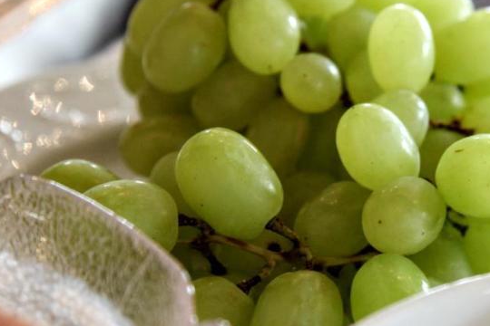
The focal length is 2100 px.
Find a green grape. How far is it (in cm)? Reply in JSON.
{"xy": [228, 182], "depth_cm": 46.6}
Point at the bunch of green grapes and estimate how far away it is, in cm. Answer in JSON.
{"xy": [323, 126], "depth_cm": 51.4}
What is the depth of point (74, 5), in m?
0.64
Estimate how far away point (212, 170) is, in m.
0.47
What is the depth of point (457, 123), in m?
0.51
